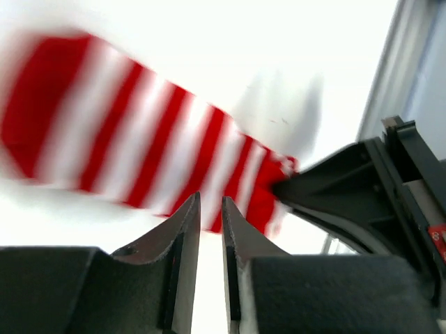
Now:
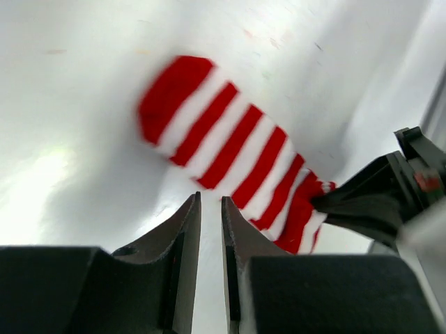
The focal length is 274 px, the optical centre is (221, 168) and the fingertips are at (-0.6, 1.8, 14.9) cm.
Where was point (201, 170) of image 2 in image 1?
[118, 190]
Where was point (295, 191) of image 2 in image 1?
[251, 182]
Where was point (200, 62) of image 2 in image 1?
[78, 42]
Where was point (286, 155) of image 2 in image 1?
[231, 142]
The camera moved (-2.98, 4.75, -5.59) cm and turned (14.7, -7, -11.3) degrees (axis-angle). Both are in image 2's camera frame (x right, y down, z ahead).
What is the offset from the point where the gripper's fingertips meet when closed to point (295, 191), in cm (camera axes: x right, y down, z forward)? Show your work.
In image 1: (251, 182)
Lens distortion: small
Without the rotation = (251, 182) rotated by (-14.7, 7, 11.3) degrees = (277, 265)
Shift in y = 265 - 191 = 74 px
Pixels from centre = 265 - 168 = 97 px
Depth = (focal length · move down - pixels from centre · move ahead) / shift = (274 · 4.75 - 97 · (-5.59)) / 74 = (1301.5 - (-542.23)) / 74 = 1843.73 / 74 = 24.9 cm
Right of the camera = (x - centre x) · depth / focal length = (295 - 221) · 24.9 / 274 = 6.7 cm
Down from the camera = (y - centre y) · depth / focal length = (191 - 168) · 24.9 / 274 = 2.1 cm
From the fingertips = (right, down, depth) - fingertips = (6.7, 2.1, 24.9) - (-0.6, 1.8, 14.9) = (7.3, 0.3, 10.0) cm
If I closed now, would that point be between the fingertips? no
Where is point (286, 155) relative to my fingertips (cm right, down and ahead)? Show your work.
In image 1: (231, 142)
Lens distortion: small
Without the rotation = (231, 142) rotated by (-14.7, 7, 11.3) degrees = (263, 218)
Shift in y = 218 - 155 = 63 px
Pixels from centre = 218 - 168 = 50 px
Depth = (focal length · move down - pixels from centre · move ahead) / shift = (274 · 4.75 - 50 · (-5.59)) / 63 = (1301.5 - (-279.5)) / 63 = 1581 / 63 = 25.1 cm
Right of the camera = (x - centre x) · depth / focal length = (286 - 221) · 25.1 / 274 = 6.0 cm
Down from the camera = (y - centre y) · depth / focal length = (155 - 168) · 25.1 / 274 = -1.2 cm
From the fingertips = (right, down, depth) - fingertips = (6.0, -1.2, 25.1) - (-0.6, 1.8, 14.9) = (6.6, -3.0, 10.2) cm
If I closed now, would that point be between the fingertips? no
